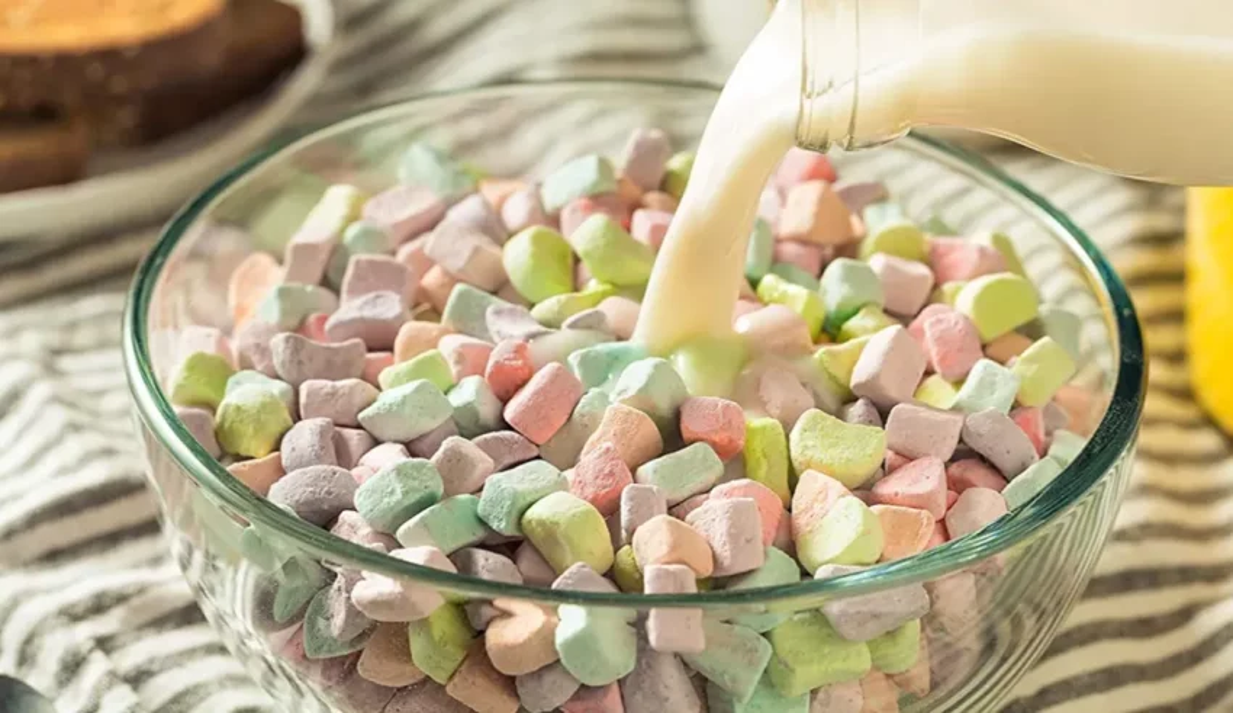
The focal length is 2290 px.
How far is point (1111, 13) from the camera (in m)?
0.352
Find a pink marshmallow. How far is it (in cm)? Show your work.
Position in the image: (544, 402)
Edges: (518, 432), (570, 373)
Size in the image = √((570 - 518)² + (432 - 373)²) = 79 px
Physical size ≈ 1.3 cm
Depth = focal length × physical size / size in the image = 2290 × 1.3 / 79 = 37.7 cm
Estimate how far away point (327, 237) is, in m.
0.435
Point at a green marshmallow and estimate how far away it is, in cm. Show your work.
Position in the image: (813, 655)
Edges: (775, 652), (872, 661)
Size in the image = √((872 - 775)² + (661 - 652)²) = 97 px
Physical size ≈ 1.4 cm
Depth = focal length × physical size / size in the image = 2290 × 1.4 / 97 = 33.1 cm
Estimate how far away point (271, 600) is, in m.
0.357
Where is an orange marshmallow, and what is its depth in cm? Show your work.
Position in the image: (672, 546)
Edges: (634, 533), (714, 559)
Size in the image = √((714 - 634)² + (559 - 533)²) = 84 px
Physical size ≈ 1.3 cm
Depth = focal length × physical size / size in the image = 2290 × 1.3 / 84 = 35.4 cm
